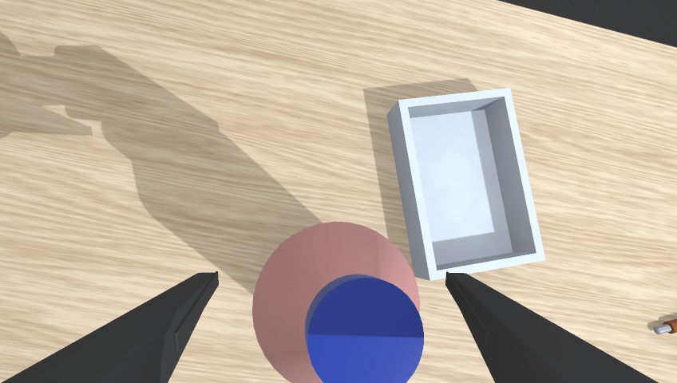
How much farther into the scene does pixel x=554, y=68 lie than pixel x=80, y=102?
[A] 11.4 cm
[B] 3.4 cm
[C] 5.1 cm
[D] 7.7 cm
C
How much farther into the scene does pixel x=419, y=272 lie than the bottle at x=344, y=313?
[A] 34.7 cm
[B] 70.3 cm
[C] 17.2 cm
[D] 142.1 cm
C
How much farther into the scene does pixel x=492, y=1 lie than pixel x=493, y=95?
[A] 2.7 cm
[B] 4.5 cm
B
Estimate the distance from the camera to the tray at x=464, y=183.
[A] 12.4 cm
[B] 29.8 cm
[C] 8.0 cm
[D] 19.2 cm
B
